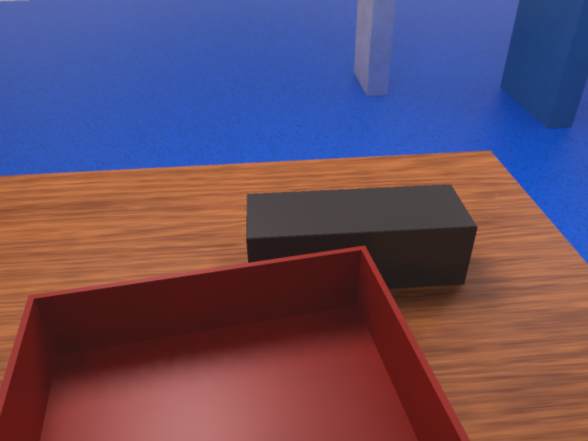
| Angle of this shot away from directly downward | 55 degrees |
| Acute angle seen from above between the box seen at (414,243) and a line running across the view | 4 degrees |
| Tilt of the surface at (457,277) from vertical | 0 degrees |
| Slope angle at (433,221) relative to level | 0 degrees |
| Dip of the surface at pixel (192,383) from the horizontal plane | 0 degrees |
